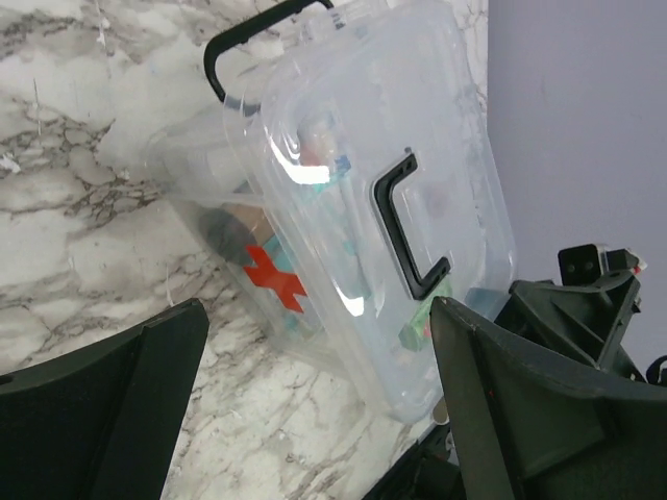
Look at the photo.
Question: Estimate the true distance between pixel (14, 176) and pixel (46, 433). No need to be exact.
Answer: 19 cm

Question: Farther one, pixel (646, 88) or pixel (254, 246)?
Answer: pixel (646, 88)

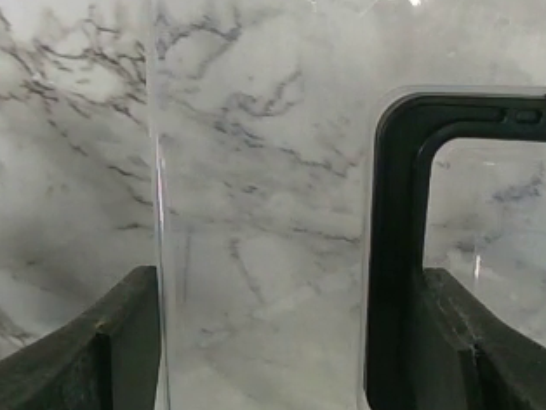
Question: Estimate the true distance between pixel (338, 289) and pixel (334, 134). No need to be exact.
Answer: 5 cm

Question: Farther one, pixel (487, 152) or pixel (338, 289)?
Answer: pixel (338, 289)

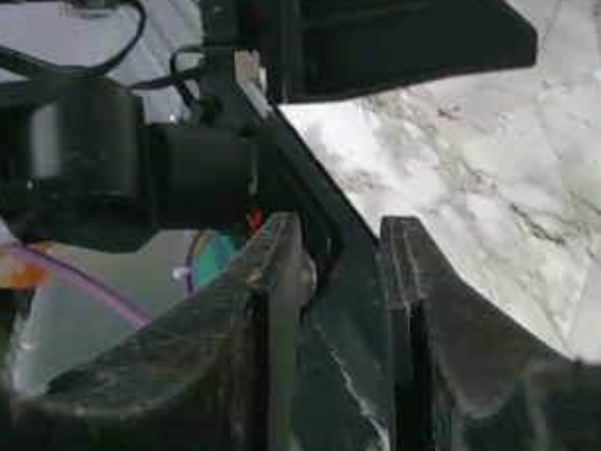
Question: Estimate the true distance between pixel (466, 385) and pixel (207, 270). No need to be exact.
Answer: 46 cm

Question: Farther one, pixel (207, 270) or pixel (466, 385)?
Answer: pixel (207, 270)

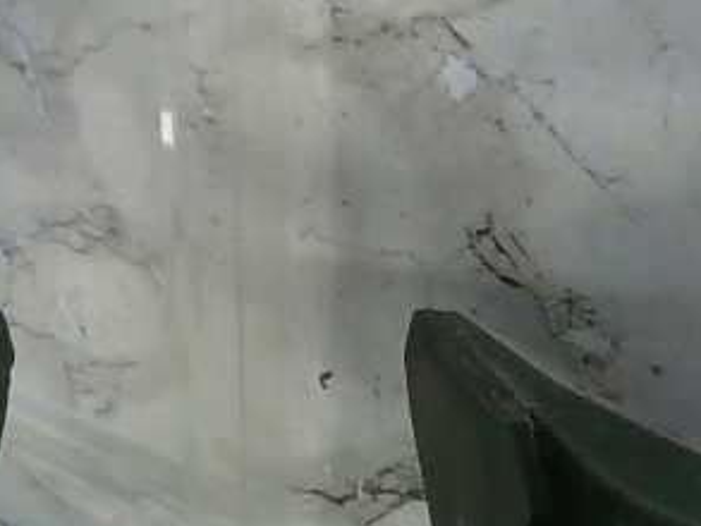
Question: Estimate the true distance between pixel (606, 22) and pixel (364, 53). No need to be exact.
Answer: 4 cm

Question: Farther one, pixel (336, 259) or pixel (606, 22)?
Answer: pixel (336, 259)

